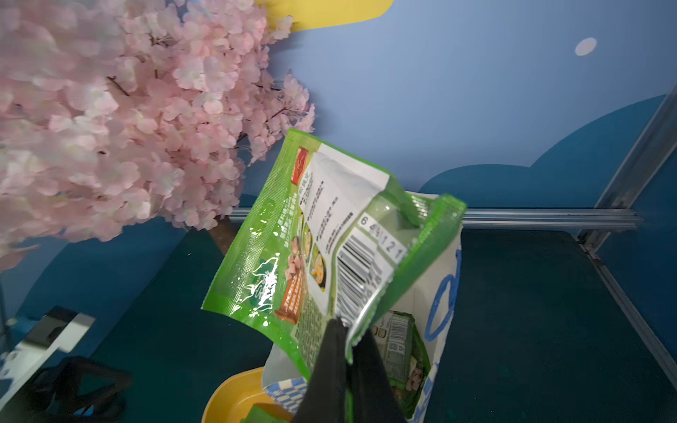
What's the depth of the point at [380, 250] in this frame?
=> Estimated at 8.4 centimeters.
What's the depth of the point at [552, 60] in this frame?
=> Estimated at 41.2 centimeters.
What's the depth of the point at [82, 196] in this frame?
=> Estimated at 26.8 centimeters.
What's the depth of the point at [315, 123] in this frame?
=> Estimated at 56.9 centimeters.
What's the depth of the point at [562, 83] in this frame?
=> Estimated at 42.9 centimeters.
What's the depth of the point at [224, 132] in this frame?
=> Estimated at 37.6 centimeters.
